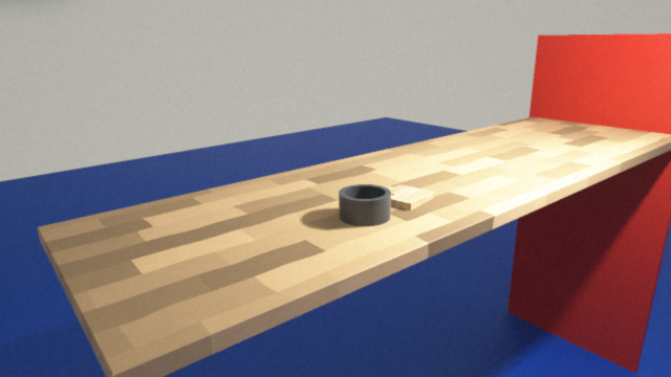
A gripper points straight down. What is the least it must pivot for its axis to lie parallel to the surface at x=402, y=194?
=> 90°
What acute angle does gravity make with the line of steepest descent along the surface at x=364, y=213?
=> 0°
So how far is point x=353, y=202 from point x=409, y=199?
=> 15 cm
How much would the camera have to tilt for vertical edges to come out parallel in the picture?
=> 18°
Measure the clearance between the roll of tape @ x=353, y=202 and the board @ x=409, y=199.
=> 3 cm
